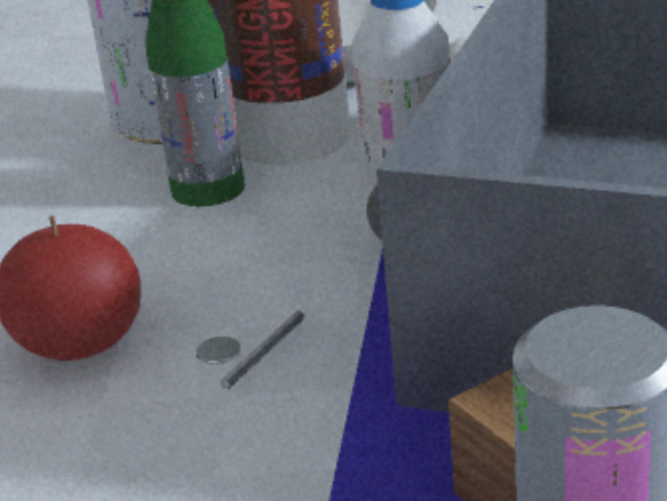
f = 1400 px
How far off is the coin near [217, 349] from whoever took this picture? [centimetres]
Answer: Approx. 68.1 cm
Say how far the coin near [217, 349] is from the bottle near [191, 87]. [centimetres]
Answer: Approx. 16.6 cm
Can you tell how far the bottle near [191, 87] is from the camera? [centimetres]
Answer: Approx. 77.4 cm
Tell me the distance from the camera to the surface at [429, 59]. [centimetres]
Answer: Approx. 76.6 cm
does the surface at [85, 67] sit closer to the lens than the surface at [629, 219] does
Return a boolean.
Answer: False
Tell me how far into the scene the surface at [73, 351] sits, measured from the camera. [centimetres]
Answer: Approx. 66.7 cm
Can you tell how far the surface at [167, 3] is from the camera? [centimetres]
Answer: Approx. 75.9 cm
